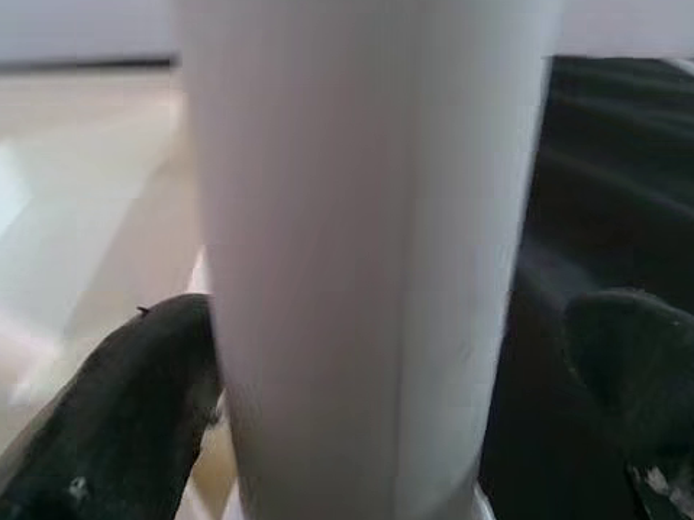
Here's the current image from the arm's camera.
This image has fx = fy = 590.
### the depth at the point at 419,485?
Roughly 7.1 centimeters.

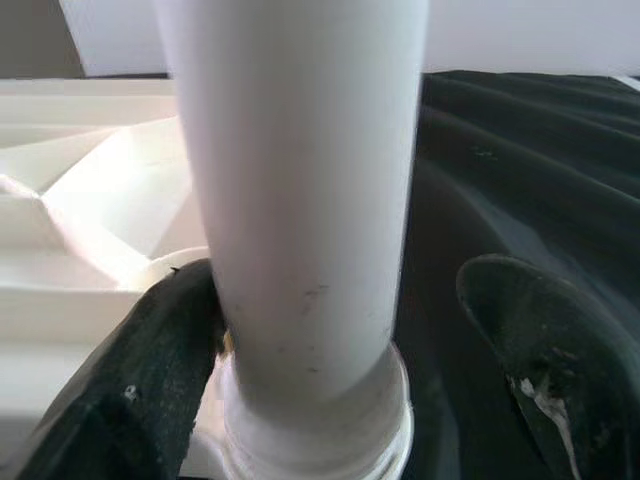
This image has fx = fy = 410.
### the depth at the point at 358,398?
Roughly 8.3 centimeters.

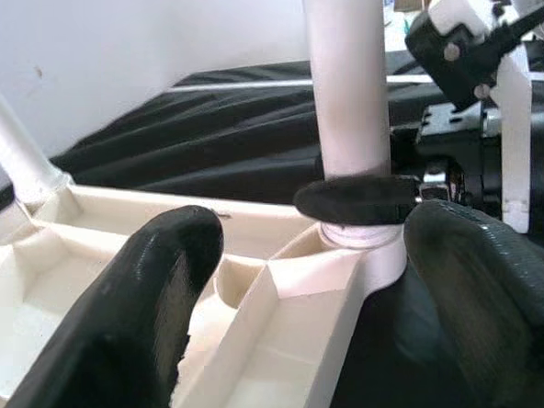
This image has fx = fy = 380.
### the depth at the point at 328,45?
Roughly 18.4 centimeters.

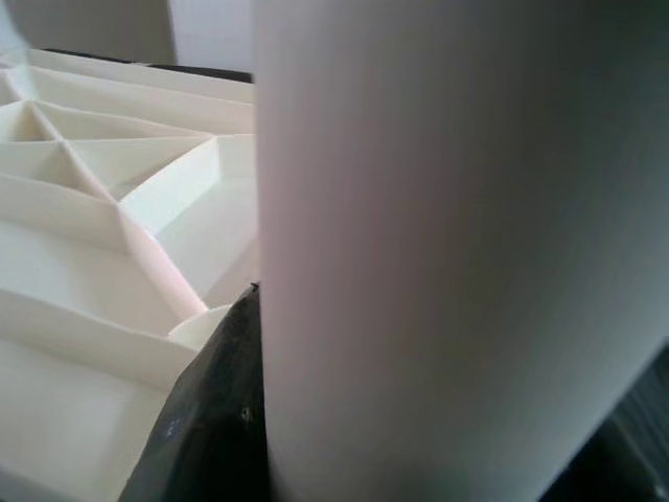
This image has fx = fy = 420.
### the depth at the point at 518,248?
Roughly 4.5 centimeters.

